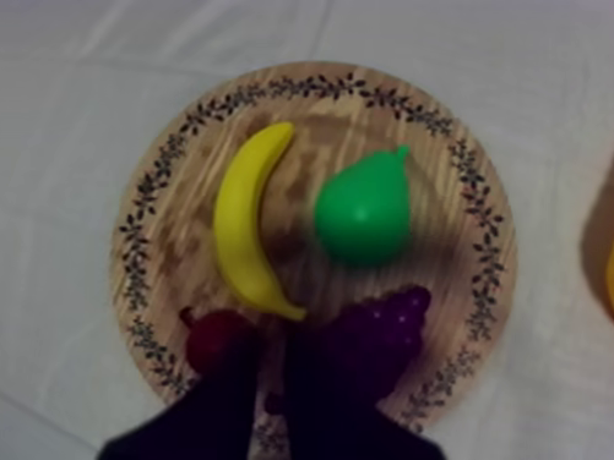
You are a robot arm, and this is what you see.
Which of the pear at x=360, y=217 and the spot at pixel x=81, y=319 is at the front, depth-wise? the pear at x=360, y=217
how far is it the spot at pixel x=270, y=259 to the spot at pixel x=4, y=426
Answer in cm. 29.5 centimeters
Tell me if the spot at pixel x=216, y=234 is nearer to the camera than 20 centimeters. no
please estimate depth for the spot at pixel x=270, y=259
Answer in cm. 35.2 centimeters
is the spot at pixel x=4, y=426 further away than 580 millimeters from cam no
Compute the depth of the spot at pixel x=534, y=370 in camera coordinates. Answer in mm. 315 millimeters
